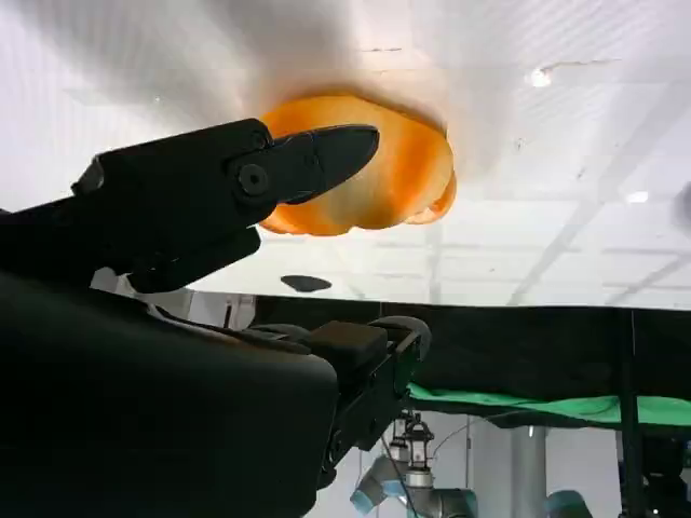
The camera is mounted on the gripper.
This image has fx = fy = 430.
| the surface at 98,68 depth from viewpoint | 172 mm |
| range the surface at 637,278 to the surface at 98,68 | 399 mm |
| proximity winner the surface at 52,147 vs the surface at 325,22 | the surface at 325,22 |
| estimated depth of the surface at 637,278 | 350 mm |
